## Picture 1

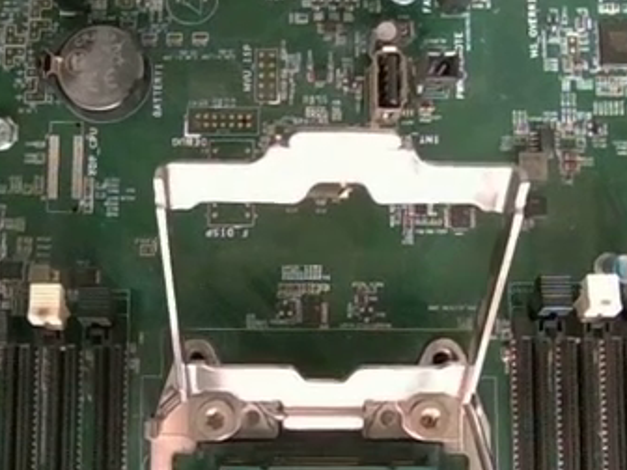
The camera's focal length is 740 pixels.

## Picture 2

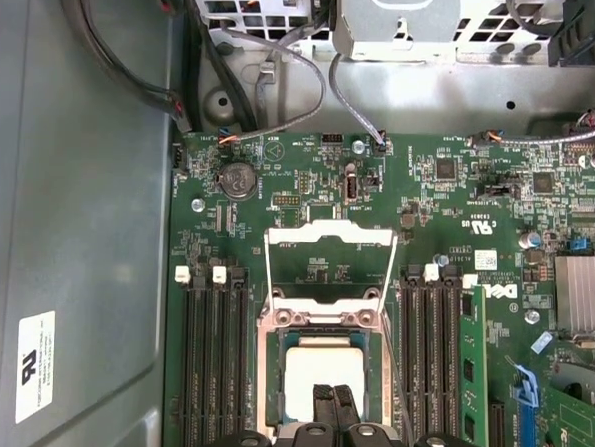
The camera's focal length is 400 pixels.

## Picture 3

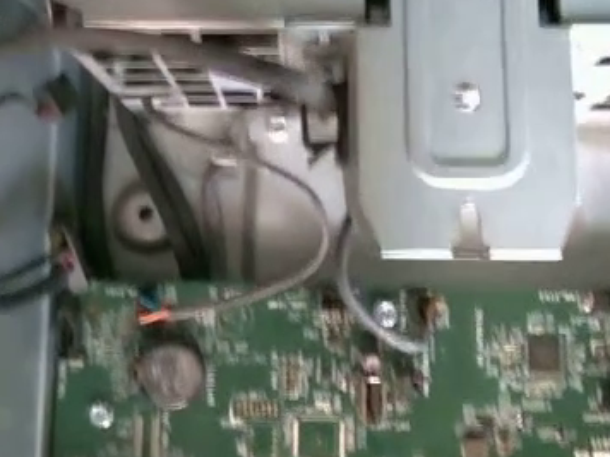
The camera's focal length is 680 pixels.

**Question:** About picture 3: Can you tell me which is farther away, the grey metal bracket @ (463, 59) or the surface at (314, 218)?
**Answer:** The surface at (314, 218).

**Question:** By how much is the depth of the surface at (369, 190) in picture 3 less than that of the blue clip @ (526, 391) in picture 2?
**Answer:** 2.3 in.

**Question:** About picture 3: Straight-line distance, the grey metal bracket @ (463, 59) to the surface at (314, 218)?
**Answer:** About 4.1 in.

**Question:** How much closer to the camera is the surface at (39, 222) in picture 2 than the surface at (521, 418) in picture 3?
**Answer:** 4.2 in.

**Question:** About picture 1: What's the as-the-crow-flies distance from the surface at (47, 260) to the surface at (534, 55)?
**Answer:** About 4.9 in.

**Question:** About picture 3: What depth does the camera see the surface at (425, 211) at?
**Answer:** About 5.9 in.

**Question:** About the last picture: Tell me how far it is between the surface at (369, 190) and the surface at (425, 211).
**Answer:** About 0.5 in.

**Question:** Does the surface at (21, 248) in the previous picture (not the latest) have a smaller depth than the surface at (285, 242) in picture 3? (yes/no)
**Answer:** Yes.

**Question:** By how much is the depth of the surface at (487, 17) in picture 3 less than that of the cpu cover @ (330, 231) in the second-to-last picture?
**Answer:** 1.0 in.

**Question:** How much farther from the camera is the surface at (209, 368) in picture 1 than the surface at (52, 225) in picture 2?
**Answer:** 1.0 in.

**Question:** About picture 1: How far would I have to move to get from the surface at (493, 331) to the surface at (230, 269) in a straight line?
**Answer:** About 2.4 in.

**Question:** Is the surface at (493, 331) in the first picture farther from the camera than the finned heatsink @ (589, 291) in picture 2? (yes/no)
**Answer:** No.

